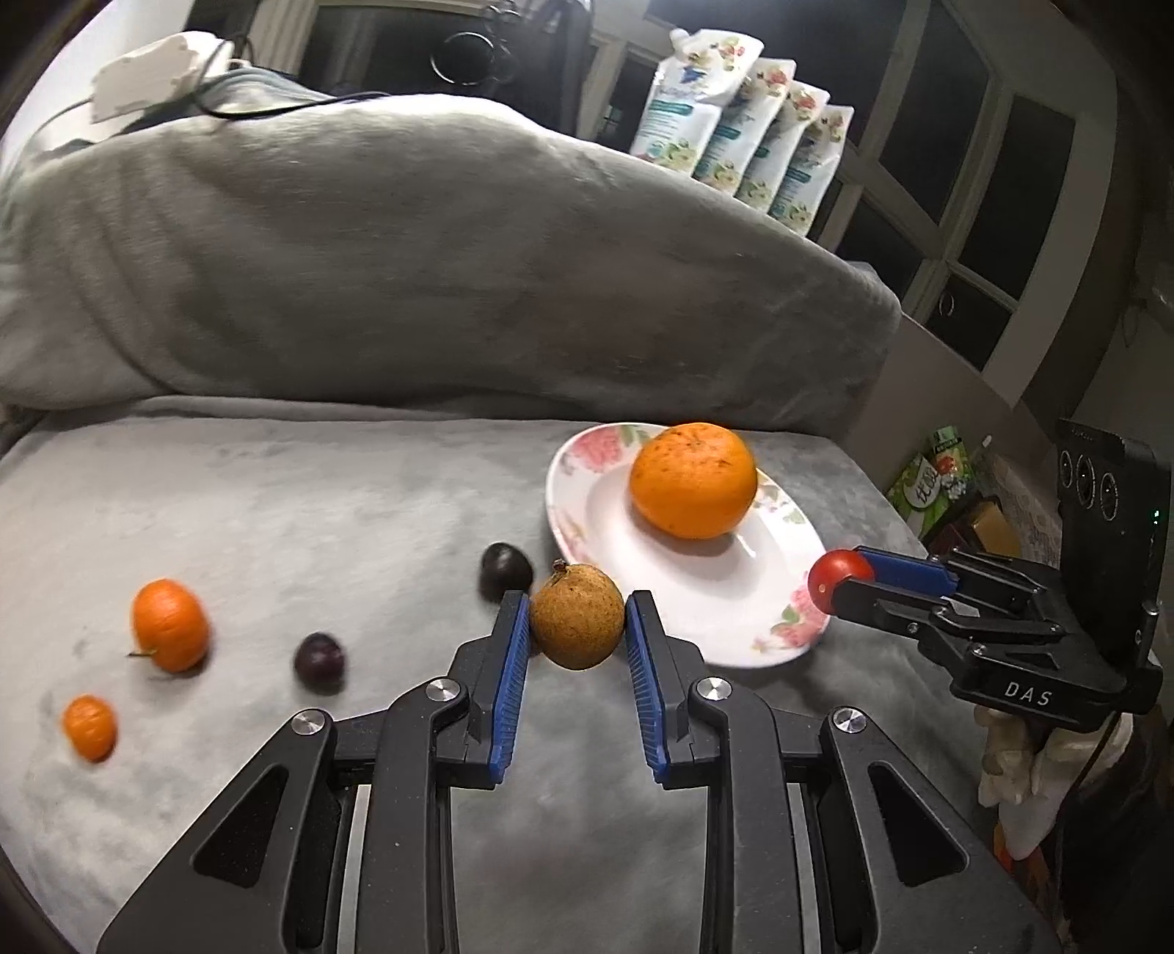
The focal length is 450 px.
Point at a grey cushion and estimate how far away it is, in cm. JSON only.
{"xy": [356, 531], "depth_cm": 20.3}
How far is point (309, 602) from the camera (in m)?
0.168
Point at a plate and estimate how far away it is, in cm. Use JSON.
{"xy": [731, 594], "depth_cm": 24.2}
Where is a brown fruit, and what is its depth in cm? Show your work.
Position in the image: (577, 610)
Edges: (551, 660), (604, 573)
Size in pixels = √((604 − 551)² + (660 − 573)²) = 102 px
Physical size ≈ 2.7 cm
Distance from the camera = focal length × physical size ÷ size in pixels = 450 × 2.7 ÷ 102 = 11.9 cm
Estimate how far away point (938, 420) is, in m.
0.606
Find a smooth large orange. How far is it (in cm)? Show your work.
Position in the image: (695, 478)
Edges: (641, 450), (748, 509)
Size in pixels = √((748 − 641)² + (509 − 450)²) = 122 px
Physical size ≈ 6.8 cm
Distance from the camera = focal length × physical size ÷ size in pixels = 450 × 6.8 ÷ 122 = 25.1 cm
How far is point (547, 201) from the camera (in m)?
0.216
